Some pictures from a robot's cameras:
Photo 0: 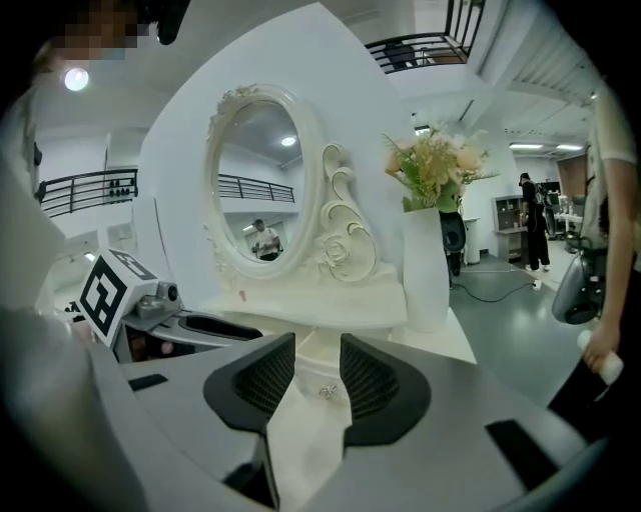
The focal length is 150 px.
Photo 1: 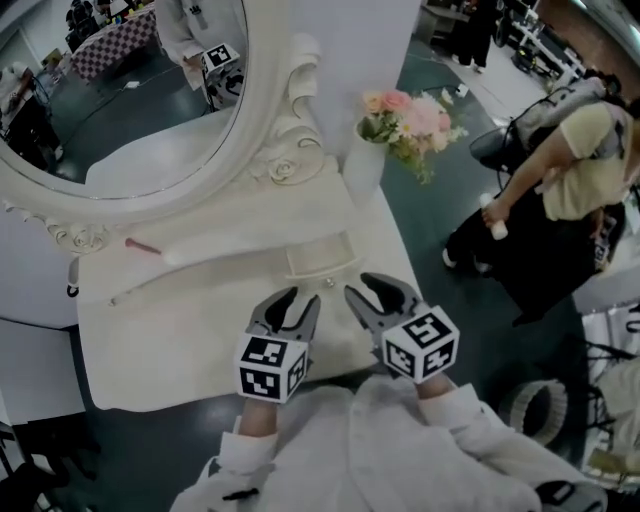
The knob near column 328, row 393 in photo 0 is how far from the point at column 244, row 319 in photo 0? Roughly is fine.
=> Best guess: 16 inches.
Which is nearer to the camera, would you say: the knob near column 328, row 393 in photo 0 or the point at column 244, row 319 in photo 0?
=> The knob near column 328, row 393 in photo 0, it seems.
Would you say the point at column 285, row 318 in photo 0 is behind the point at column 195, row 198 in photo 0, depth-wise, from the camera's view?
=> no
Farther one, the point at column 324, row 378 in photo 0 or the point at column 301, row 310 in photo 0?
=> My answer is the point at column 301, row 310 in photo 0.
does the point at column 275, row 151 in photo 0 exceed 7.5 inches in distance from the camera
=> yes
